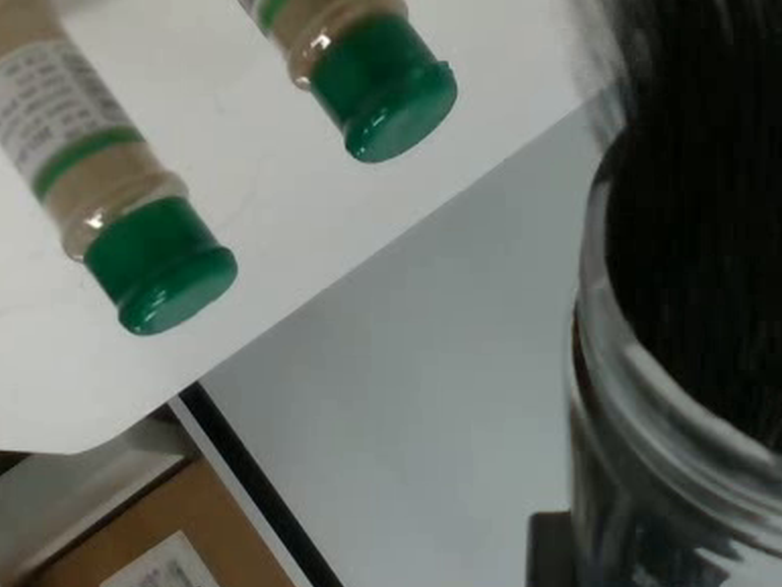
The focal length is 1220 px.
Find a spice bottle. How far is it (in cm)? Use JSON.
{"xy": [120, 214], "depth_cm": 33.4}
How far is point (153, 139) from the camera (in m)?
0.474
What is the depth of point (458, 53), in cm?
58.5
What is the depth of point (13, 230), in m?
0.469
